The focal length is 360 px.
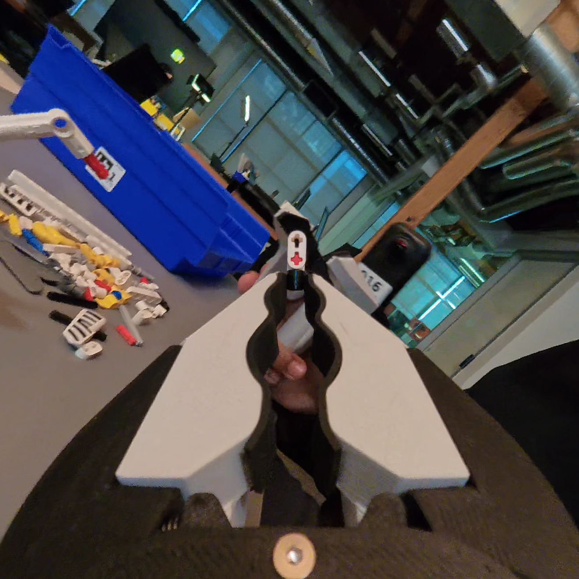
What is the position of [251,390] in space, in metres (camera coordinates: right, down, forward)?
(-0.008, 0.024, 0.081)

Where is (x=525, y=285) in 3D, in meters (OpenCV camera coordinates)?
(2.267, -0.007, 3.347)

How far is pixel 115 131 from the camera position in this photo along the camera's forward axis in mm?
404

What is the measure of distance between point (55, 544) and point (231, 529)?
0.090 feet

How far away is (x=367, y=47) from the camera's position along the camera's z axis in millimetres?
4326

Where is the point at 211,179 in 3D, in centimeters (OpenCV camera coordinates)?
(-12.3, -17.2, 59.8)

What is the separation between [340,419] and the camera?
0.073 meters

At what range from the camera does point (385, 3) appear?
3800 mm

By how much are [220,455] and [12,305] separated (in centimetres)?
17.6

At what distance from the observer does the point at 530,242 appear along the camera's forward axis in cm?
364.0

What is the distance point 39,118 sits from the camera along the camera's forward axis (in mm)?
129

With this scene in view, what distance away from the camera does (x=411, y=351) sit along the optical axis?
0.303 feet

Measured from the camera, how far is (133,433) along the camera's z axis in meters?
0.071

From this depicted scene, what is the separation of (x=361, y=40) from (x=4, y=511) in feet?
17.124

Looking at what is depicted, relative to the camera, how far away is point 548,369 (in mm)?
302

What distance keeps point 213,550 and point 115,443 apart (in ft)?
0.104
